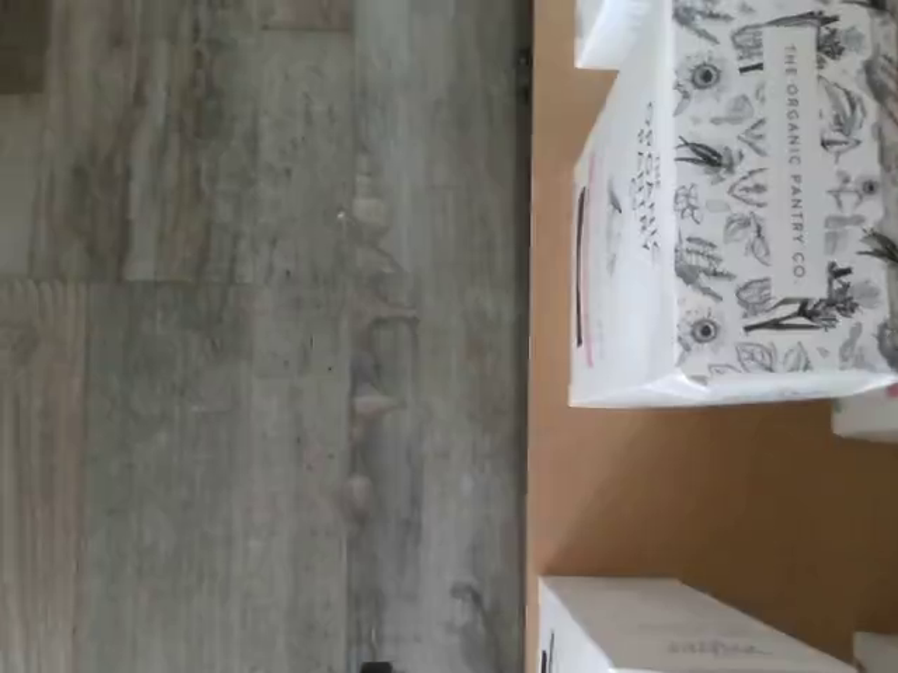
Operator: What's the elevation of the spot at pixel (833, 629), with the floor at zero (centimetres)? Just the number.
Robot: 7.8
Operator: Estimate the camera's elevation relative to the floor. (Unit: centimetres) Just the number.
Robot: 47.5
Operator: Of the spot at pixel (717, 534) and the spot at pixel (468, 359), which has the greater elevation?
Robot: spot at pixel (717, 534)
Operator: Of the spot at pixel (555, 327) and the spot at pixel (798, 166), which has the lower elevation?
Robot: spot at pixel (555, 327)
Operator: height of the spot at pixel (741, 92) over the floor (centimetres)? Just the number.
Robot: 25.5
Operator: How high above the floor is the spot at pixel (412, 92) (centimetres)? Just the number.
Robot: 0.0
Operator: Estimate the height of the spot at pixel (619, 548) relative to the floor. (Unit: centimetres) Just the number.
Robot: 7.3
